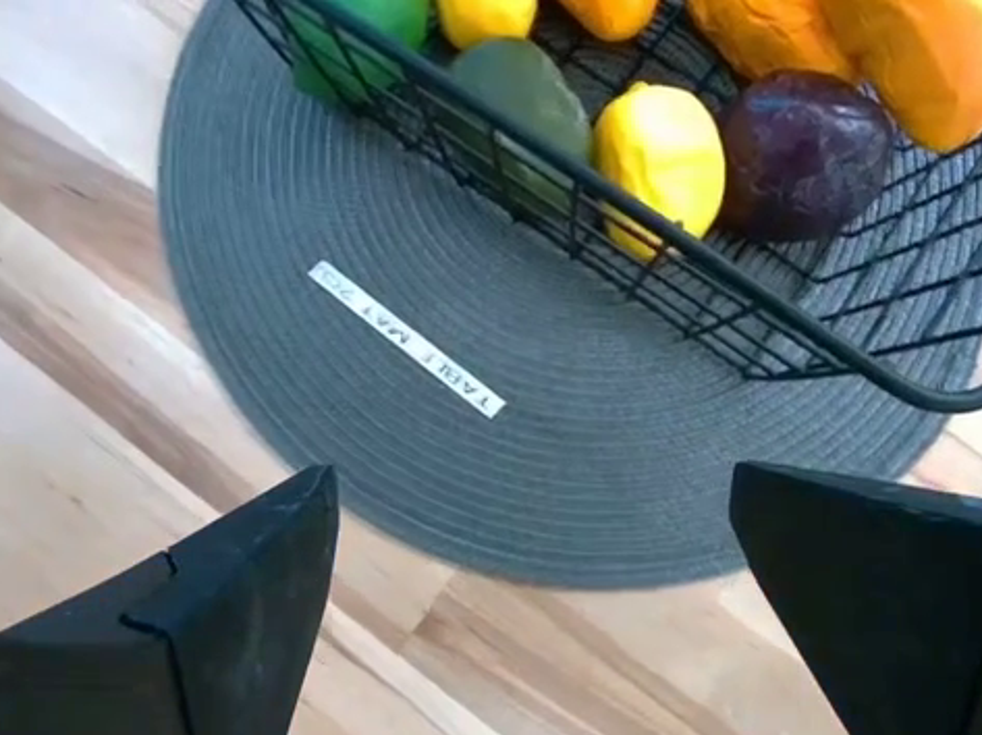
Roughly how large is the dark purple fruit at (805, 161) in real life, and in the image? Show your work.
Actual span ≈ 6.1 cm
Edge pixels: (804, 240), (807, 74)
Span in the image = √((807 - 804)² + (240 - 74)²) = 166 px
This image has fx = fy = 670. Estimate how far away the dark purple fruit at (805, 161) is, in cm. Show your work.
Depth = focal length · actual span / span in the image = 670 · 6.1 / 166 = 24.6 cm
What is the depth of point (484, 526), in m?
0.26
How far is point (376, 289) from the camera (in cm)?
28.2
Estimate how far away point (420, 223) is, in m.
0.29
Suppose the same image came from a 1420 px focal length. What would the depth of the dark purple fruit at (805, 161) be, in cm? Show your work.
Depth = focal length · actual span / span in the image = 1420 · 6.1 / 166 = 52.2 cm
